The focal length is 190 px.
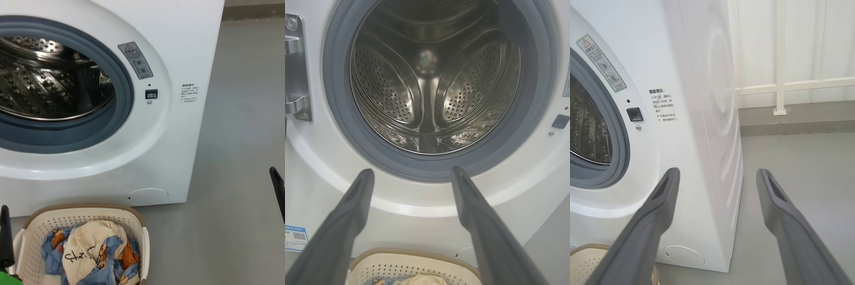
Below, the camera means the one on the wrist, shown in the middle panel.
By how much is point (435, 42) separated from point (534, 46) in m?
0.363

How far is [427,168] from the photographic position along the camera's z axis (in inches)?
14.56

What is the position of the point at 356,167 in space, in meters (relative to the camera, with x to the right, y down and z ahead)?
(-0.128, 0.045, 0.346)

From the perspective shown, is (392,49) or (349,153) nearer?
(349,153)

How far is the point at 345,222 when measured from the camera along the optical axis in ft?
0.242

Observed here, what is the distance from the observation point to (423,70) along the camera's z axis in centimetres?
60.6

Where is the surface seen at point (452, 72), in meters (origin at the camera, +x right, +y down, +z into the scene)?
(0.077, -0.214, 0.615)

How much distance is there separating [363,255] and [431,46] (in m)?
0.563

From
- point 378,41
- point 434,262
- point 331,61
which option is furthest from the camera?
point 378,41

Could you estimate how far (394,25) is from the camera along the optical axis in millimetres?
544

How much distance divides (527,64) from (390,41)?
16.19 inches

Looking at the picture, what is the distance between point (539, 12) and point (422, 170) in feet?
0.931

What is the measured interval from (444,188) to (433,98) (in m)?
0.356

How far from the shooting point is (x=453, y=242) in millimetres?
452

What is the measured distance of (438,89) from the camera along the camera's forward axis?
25.04 inches

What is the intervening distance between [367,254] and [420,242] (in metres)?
0.124

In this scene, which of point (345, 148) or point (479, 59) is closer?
point (345, 148)

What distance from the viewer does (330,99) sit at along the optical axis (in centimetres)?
28.2

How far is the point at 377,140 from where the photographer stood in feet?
1.194

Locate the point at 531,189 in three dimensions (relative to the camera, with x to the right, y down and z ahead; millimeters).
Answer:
(201, 90, 373)

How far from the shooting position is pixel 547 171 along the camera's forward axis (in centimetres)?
35.8

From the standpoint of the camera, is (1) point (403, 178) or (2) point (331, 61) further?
(1) point (403, 178)

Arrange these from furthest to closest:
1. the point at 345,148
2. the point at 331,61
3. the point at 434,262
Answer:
the point at 434,262 → the point at 345,148 → the point at 331,61
